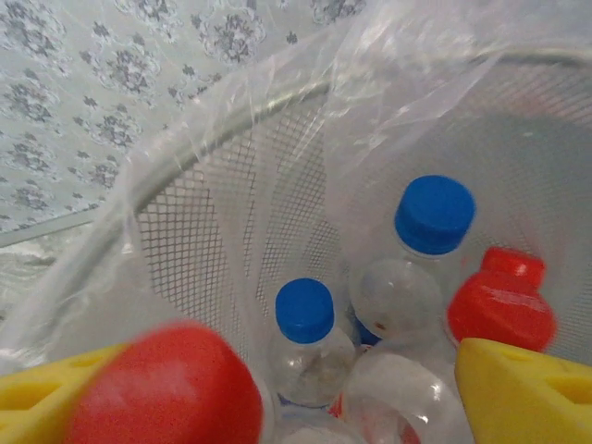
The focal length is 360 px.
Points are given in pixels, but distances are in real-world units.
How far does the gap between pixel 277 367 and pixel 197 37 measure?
32.2 cm

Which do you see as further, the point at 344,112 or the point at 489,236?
the point at 489,236

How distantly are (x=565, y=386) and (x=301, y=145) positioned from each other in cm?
11.4

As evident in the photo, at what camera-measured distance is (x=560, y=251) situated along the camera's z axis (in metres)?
0.175

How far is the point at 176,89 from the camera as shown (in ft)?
1.321

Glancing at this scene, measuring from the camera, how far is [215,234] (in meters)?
0.153

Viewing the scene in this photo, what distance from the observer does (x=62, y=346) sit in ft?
0.333

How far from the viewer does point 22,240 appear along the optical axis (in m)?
0.513

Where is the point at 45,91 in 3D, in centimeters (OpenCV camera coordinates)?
(-26.4, -13.8, 37.6)

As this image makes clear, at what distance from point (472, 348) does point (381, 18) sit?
0.332ft

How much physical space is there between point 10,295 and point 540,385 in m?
0.583

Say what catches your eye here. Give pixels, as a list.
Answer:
- blurred red cap (165, 393)

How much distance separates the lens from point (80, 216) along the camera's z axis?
1.695 ft

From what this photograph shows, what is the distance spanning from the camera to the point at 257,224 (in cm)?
17.0

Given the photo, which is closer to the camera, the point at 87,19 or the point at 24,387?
the point at 24,387

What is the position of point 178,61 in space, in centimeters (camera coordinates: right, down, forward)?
(-12.4, -16.9, 37.6)

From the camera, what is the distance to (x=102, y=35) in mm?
340
